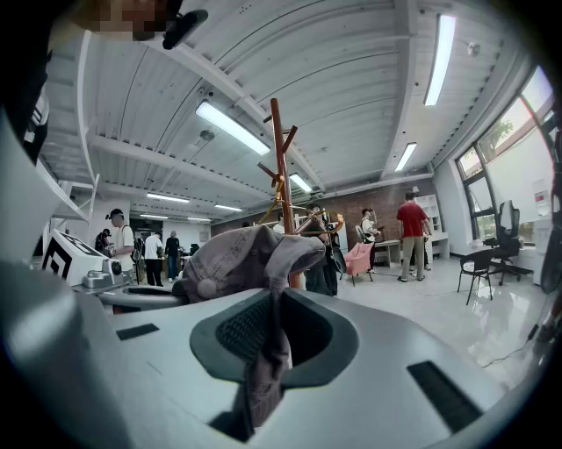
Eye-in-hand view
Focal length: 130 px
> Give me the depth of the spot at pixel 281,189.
40.4cm
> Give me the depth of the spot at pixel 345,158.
284.0cm
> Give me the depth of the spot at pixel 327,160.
298.0cm
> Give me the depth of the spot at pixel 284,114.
166.0cm
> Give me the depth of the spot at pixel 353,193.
409.6cm
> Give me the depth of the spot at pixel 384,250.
328.2cm
